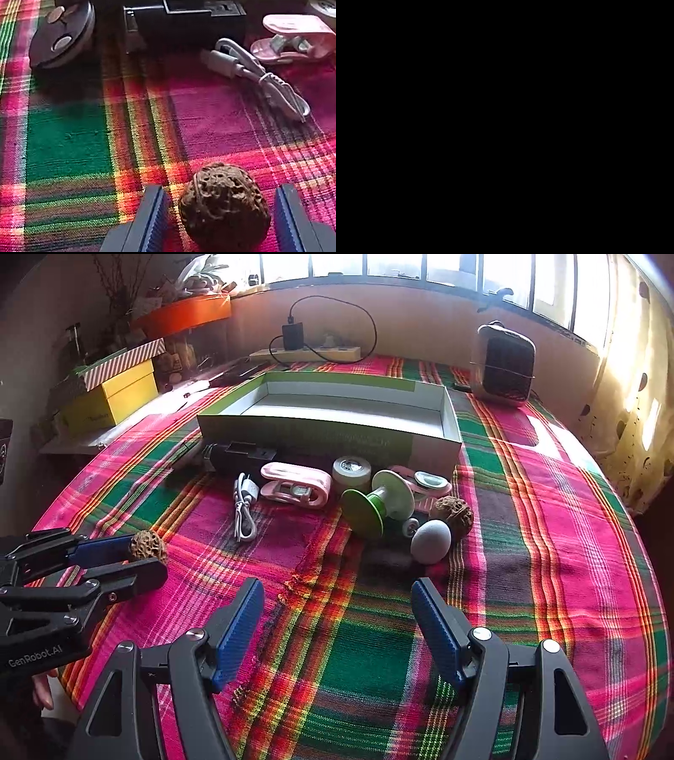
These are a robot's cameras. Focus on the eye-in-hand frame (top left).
1. What's the brown walnut at (224,217)'s width?
Options: 0.6 in | 1.1 in
1.1 in
2. Depth estimate for the brown walnut at (224,217), please.
Options: 2.8 in | 1.9 in | 4.1 in | 6.1 in
4.1 in
